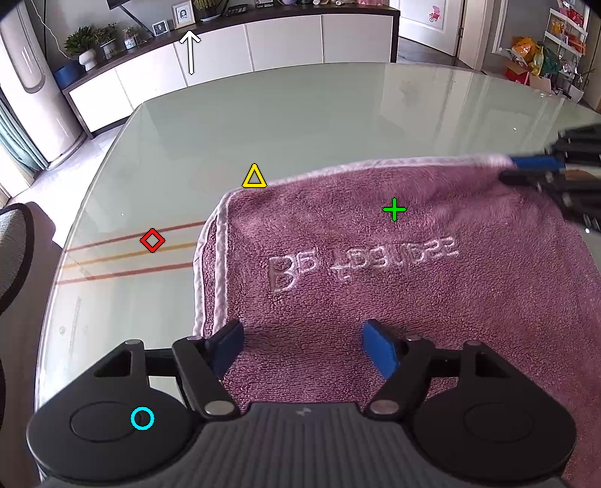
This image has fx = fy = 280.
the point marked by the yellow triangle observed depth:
9.2 inches
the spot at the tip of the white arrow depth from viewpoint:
38.3 inches
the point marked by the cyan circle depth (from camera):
2.0 inches
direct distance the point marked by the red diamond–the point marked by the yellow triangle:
4.0 inches
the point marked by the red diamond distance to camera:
8.1 inches
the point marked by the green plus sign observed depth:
7.6 inches
